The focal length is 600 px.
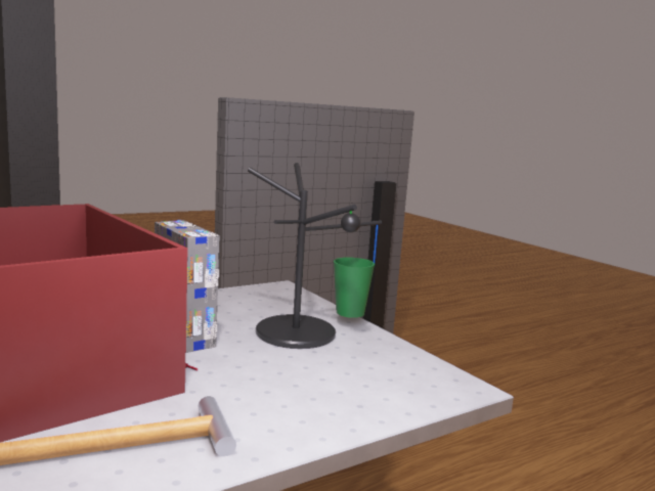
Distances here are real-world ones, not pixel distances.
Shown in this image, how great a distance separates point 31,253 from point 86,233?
0.336 ft

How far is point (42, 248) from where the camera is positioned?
3.561ft

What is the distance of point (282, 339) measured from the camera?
42.57 inches

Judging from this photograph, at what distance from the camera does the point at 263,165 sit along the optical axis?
1982 millimetres

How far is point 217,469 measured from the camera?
70.6 cm

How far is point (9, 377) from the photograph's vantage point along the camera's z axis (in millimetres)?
717

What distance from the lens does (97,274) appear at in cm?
76.1

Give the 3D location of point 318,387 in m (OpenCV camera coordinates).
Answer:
(-0.014, 0.221, 0.934)

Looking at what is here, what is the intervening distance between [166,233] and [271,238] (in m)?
1.015

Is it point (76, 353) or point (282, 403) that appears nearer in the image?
point (76, 353)

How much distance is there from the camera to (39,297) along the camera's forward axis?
0.720 meters

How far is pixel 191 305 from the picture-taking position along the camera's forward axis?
101.1 centimetres

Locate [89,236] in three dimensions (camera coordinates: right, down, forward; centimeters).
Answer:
(-44.6, -1.6, 111.8)

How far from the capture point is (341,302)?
1.181 metres

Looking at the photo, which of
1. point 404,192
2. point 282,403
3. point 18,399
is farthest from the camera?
point 404,192

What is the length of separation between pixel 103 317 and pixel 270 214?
1.280 m

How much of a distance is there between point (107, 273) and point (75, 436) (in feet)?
0.658

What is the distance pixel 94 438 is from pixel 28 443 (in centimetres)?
7.2

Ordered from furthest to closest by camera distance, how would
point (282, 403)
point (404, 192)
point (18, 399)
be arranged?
1. point (404, 192)
2. point (282, 403)
3. point (18, 399)

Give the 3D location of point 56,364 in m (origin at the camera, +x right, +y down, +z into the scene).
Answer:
(-0.341, 0.150, 0.751)

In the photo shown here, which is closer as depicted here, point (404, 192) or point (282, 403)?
point (282, 403)

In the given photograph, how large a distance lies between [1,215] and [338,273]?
0.611 m

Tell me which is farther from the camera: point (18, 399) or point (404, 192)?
point (404, 192)
